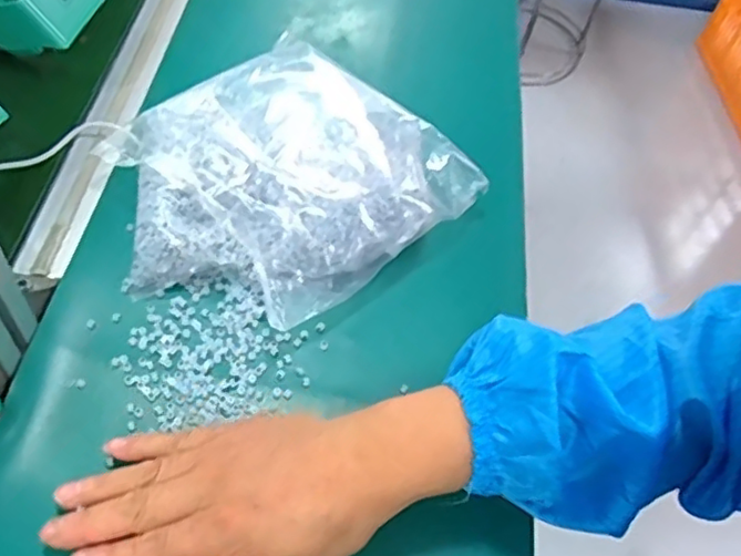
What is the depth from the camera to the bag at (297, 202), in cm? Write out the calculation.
Edge pixels: (130, 292), (443, 133)
Real size across the view ~ 23.8 cm
Apparent size = sqrt((443 - 130)**2 + (292 - 133)**2) = 351 px
Focal length ~ 670 px
Depth = focal length * real size / apparent size = 670 * 23.8 / 351 = 45.4 cm
